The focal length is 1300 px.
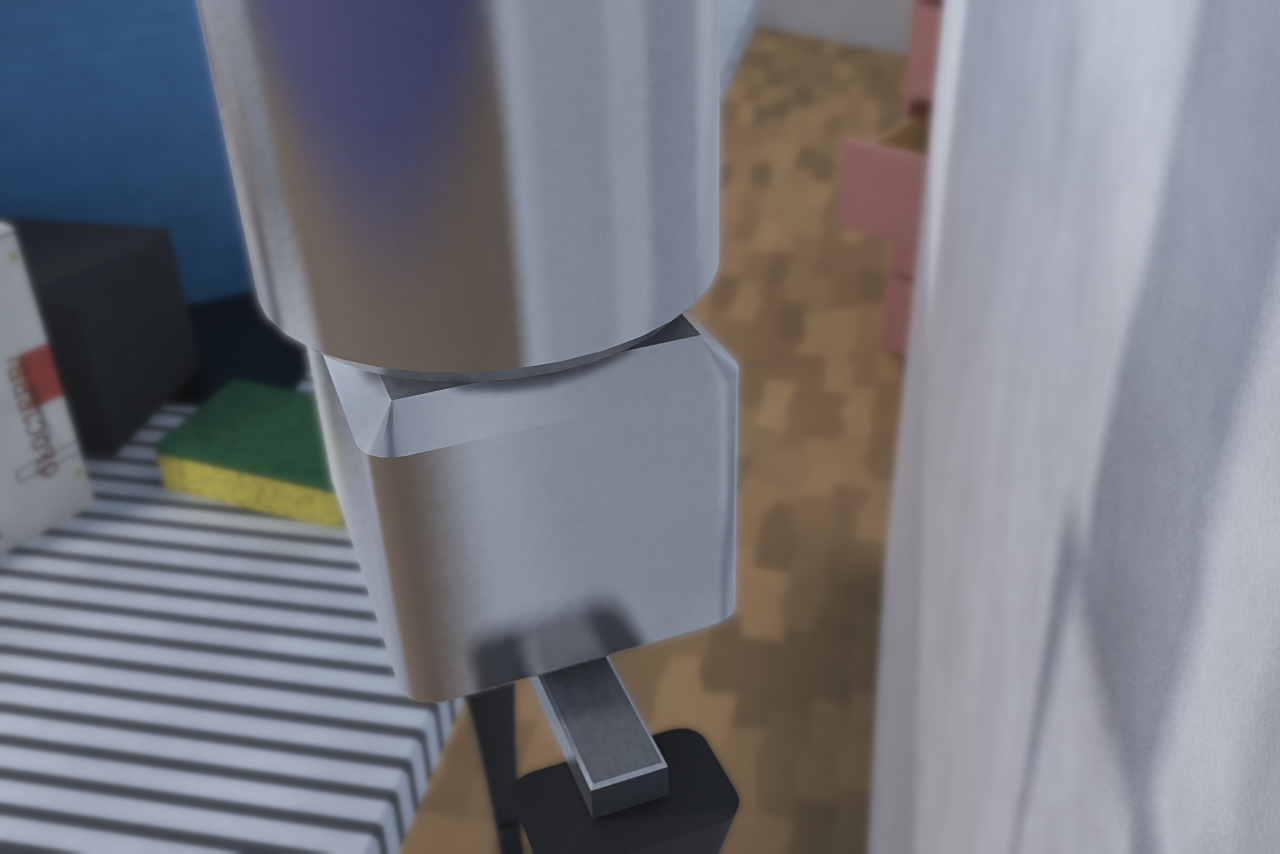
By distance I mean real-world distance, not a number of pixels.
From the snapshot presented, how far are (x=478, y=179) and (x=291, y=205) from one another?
0.073 ft

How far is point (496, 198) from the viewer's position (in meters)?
0.133

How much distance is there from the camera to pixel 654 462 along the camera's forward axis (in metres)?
0.157

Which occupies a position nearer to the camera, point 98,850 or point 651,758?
point 651,758

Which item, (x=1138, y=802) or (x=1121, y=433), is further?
(x=1121, y=433)

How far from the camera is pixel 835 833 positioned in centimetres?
146.1

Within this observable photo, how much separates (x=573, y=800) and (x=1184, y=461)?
0.097m

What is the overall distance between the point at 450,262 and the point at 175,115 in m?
0.693

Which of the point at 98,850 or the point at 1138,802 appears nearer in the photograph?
the point at 1138,802

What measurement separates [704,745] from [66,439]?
52.8cm

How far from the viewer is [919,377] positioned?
1192 mm

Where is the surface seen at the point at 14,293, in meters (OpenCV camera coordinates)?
(-0.275, -0.059, 0.572)

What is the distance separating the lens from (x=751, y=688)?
1.658 m

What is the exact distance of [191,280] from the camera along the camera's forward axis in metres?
0.812

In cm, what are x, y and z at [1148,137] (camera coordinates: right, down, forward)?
(9.0, -5.1, 22.9)

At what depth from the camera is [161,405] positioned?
711 mm

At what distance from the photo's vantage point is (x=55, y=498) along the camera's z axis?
62.1cm

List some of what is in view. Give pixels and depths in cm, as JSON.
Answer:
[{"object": "sponge", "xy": [254, 454], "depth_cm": 62.6}]
